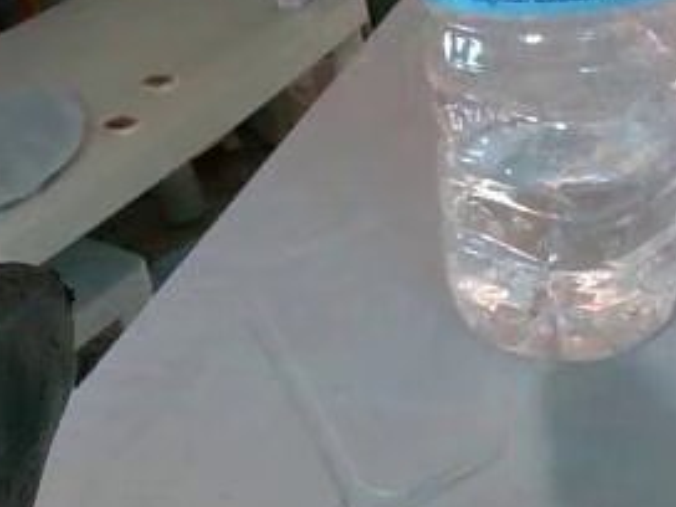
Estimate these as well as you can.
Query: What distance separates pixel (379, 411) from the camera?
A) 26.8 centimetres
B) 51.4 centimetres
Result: A)
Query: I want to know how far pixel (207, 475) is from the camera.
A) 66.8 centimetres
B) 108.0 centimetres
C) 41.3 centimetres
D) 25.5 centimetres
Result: D)
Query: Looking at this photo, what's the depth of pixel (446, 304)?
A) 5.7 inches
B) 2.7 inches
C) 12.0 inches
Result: C)
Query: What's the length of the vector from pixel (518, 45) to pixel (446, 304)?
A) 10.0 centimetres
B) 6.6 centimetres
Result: A)
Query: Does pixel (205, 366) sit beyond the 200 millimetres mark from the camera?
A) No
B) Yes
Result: B)
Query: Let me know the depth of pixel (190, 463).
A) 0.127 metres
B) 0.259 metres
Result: B)
